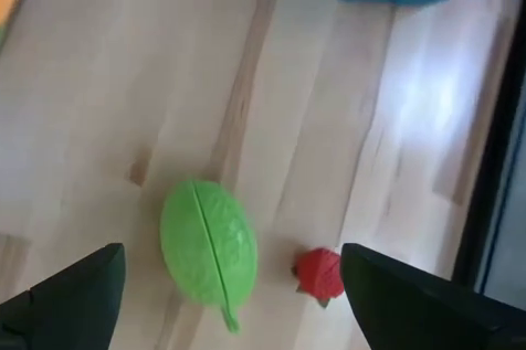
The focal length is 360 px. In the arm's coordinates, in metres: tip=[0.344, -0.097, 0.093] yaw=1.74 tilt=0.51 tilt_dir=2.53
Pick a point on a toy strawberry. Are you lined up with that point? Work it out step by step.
Toy strawberry: pixel (315, 269)
Spot straight below the gripper: (179, 235)
Gap right in the picture ≈ 0.090 m
Gap up in the picture ≈ -0.027 m
Picture right, in the arm's axes = (cos(yaw), sin(yaw)) = (cos(1.74), sin(1.74)) = (-0.168, 0.986)
Picture up, in the arm's axes = (-sin(yaw), cos(yaw)) = (-0.986, -0.168)
Move = gap right · picture right + gap up · picture up = 0.090 · (-0.168, 0.986) + (-0.027) · (-0.986, -0.168) = (0.012, 0.093) m
New position = tip + move = (0.344, -0.097) + (0.012, 0.093) = (0.356, -0.004) m
Distance to move = √(0.012² + 0.093²) = 0.094 m
Lined up (within 0.02 m)? 0.094 ≥ 0.02, so no
